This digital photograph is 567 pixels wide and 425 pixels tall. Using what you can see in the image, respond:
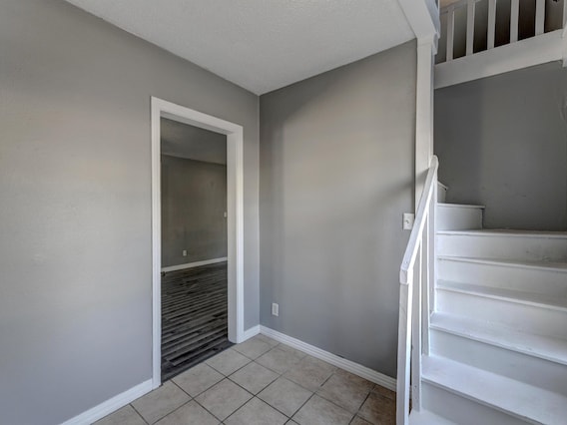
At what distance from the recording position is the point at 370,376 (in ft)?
6.76

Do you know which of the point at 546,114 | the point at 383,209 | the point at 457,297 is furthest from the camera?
the point at 546,114

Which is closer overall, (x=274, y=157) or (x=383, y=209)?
(x=383, y=209)

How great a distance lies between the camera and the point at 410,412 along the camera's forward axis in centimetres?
138

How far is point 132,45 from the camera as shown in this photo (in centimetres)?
176

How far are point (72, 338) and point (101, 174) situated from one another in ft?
3.34

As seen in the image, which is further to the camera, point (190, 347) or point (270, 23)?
point (190, 347)

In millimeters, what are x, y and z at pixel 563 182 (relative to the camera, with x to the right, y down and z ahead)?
(2422, -266, 2386)

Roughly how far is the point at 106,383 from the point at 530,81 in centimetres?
422

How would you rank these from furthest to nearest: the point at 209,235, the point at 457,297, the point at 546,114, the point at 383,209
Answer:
1. the point at 209,235
2. the point at 546,114
3. the point at 383,209
4. the point at 457,297

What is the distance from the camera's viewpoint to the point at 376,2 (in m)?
1.56

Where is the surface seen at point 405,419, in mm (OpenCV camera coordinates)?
(532, 908, 1168)

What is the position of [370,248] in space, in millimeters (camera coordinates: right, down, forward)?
(684, 287, 2092)

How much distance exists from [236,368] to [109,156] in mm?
1902

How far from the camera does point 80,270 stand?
1.53 metres

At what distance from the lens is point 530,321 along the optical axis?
1436 millimetres

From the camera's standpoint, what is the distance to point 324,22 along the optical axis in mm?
1698

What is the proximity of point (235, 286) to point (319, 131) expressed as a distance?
1.69 m

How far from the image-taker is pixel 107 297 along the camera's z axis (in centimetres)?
165

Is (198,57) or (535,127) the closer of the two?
(198,57)

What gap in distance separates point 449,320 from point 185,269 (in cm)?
530

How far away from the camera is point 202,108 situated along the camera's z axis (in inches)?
87.4

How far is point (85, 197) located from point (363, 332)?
2230 mm
